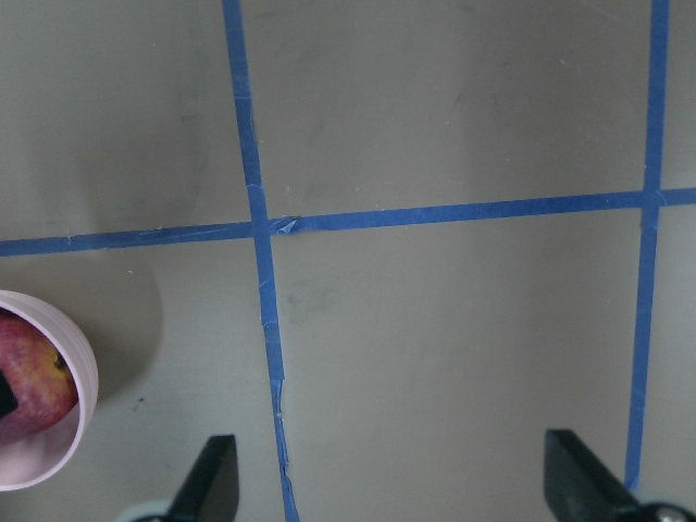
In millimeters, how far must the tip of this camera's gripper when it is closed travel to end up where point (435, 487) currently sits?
217

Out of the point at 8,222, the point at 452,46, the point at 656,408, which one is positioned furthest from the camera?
the point at 656,408

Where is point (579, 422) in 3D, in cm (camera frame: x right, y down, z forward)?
(15.3, 10.7, 33.6)

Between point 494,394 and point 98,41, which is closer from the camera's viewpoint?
point 98,41

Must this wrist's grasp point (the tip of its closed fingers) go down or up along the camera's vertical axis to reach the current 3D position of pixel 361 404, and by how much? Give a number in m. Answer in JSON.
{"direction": "down", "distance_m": 0.036}

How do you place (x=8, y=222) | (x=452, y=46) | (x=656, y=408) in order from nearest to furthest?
(x=452, y=46) < (x=8, y=222) < (x=656, y=408)

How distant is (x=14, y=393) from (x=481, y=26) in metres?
0.318

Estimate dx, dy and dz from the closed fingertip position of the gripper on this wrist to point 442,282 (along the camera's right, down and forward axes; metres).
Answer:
(0.045, -0.046, 0.154)

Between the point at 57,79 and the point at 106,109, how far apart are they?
3.1cm

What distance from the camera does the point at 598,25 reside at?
0.279m

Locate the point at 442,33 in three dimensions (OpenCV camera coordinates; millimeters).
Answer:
(52, -128, 280)

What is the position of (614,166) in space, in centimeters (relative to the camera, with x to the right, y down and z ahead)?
(15.7, -5.7, 29.7)

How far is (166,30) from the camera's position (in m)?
0.281

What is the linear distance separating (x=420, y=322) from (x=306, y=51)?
17.5 cm

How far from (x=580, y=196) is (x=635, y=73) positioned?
74 mm

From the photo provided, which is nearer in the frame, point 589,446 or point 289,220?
point 289,220

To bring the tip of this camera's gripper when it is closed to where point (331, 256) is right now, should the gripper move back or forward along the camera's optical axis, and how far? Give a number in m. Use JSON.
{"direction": "forward", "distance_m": 0.151}

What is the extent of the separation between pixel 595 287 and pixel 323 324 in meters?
0.172

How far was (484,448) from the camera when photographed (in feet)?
1.117

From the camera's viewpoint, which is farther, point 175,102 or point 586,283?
point 586,283

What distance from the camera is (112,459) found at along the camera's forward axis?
0.347 m

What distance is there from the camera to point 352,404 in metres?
0.334

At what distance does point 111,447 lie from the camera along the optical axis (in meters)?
0.345

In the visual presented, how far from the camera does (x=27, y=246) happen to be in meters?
0.312

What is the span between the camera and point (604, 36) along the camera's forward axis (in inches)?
11.02

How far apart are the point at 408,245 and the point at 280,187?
0.279ft

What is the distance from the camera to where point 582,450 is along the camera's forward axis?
0.130 m
